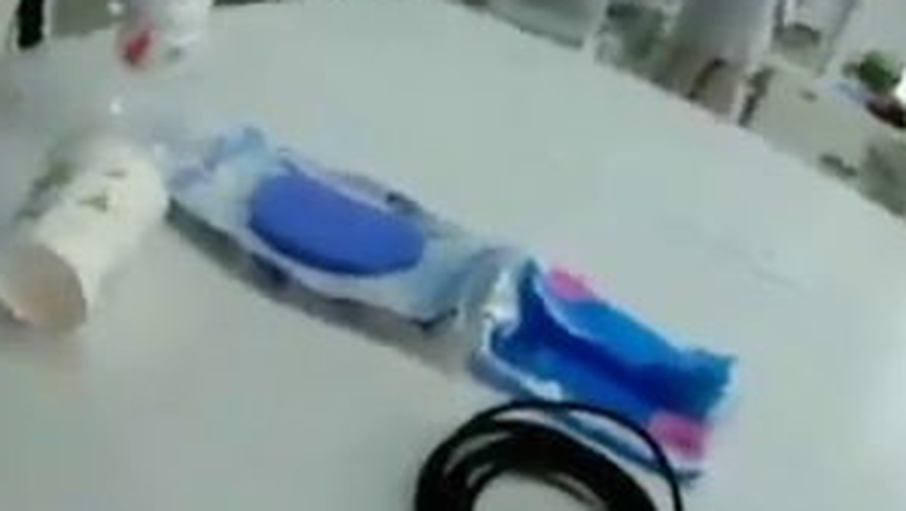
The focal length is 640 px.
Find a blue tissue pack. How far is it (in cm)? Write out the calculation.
Location: (557, 342)
Endpoints: (488, 307), (714, 419)
Size in pixels = √((714 − 488)² + (419 − 307)²) = 252 px
Actual size ≈ 13.0 cm
Distance = focal length × actual size / size in pixels = 640 × 13.0 / 252 = 33.0 cm
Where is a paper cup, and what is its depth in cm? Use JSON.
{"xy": [98, 199], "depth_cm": 22.4}
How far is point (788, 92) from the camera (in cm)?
289.7
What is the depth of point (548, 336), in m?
0.33
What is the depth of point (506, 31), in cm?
101.4
